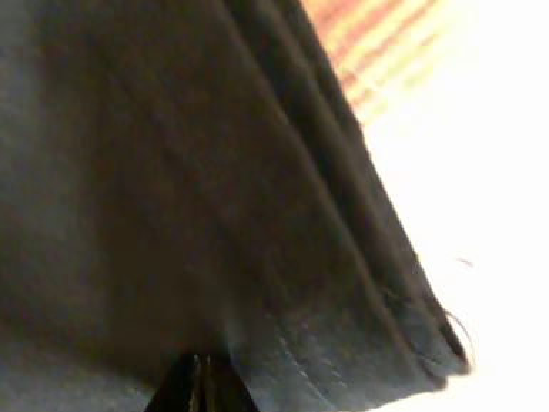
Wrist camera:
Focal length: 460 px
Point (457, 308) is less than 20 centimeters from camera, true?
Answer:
yes
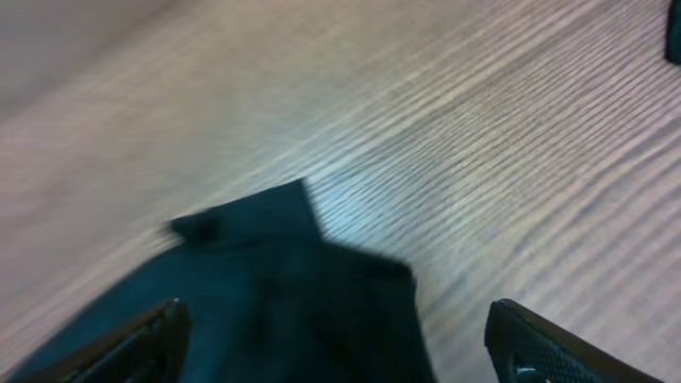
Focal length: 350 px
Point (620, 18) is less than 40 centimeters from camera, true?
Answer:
yes
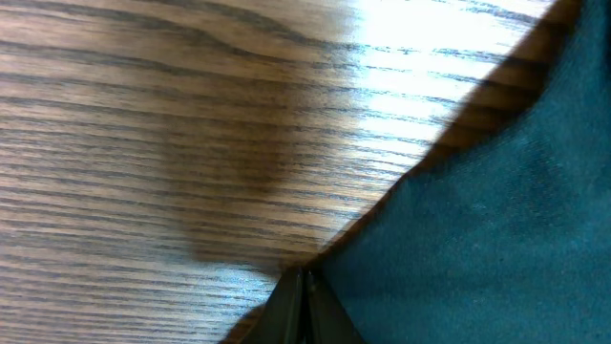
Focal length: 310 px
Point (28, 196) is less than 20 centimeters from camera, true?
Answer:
yes
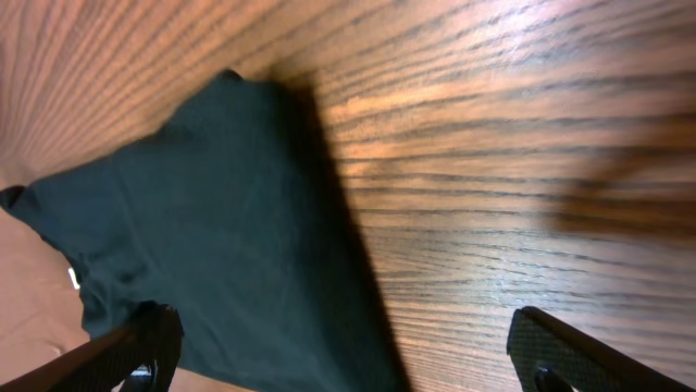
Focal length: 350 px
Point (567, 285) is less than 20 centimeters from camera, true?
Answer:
yes
